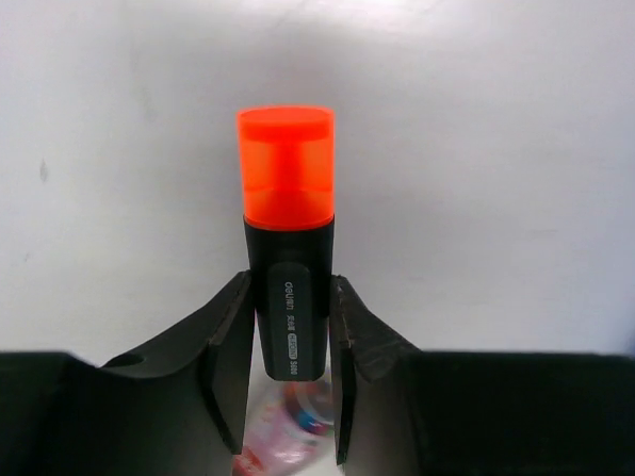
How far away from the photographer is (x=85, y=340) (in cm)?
24.7

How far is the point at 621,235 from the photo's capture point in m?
0.222

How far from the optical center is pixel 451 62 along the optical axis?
17.9cm

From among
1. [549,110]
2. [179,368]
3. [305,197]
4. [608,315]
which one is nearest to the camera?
[179,368]

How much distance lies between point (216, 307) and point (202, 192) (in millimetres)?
109

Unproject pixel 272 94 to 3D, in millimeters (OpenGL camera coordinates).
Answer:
(-20, 63, -183)

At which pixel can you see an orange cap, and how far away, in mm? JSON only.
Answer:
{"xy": [287, 191], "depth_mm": 119}

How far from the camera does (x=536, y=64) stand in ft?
0.590

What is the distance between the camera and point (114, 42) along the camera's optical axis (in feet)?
0.560

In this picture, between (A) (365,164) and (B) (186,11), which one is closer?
(B) (186,11)

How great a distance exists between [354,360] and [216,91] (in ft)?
0.480

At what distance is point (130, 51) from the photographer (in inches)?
6.79

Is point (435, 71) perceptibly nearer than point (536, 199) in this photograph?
Yes

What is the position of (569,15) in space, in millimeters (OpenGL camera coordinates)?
(103, 91, -171)

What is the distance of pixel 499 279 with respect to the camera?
0.766 ft

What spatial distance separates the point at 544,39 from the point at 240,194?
15.0cm

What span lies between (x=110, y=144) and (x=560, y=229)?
0.749 feet

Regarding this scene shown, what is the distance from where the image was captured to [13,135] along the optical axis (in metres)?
0.188
